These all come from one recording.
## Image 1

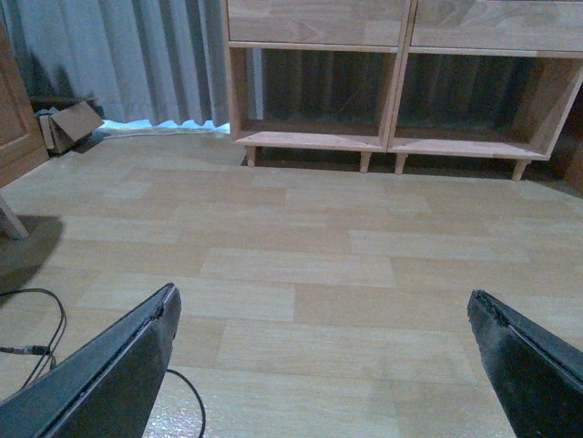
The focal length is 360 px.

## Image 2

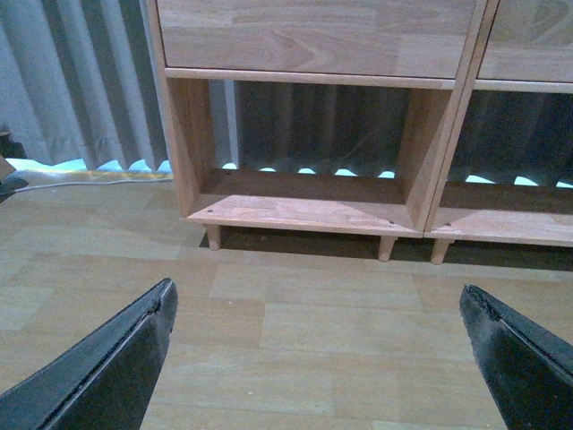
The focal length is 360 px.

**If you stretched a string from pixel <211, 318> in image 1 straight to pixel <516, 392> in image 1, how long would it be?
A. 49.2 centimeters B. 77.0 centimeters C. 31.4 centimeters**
B. 77.0 centimeters

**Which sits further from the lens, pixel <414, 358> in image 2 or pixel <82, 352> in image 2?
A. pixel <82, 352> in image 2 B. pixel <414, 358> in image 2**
B. pixel <414, 358> in image 2

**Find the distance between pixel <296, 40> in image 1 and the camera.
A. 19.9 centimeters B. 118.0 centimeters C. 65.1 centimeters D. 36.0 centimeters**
B. 118.0 centimeters

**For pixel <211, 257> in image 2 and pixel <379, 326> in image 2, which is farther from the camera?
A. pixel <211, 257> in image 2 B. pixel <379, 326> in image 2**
A. pixel <211, 257> in image 2

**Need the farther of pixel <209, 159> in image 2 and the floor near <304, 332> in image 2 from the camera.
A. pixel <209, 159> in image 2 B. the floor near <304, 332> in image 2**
A. pixel <209, 159> in image 2

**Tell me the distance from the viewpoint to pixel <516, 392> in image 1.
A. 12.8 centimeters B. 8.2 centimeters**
B. 8.2 centimeters

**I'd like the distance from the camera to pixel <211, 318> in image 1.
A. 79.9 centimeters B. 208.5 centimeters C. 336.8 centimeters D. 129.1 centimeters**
A. 79.9 centimeters

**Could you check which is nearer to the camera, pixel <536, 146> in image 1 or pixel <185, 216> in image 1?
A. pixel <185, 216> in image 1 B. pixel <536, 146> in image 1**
A. pixel <185, 216> in image 1

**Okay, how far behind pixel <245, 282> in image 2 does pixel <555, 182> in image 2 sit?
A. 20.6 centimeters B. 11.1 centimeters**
A. 20.6 centimeters

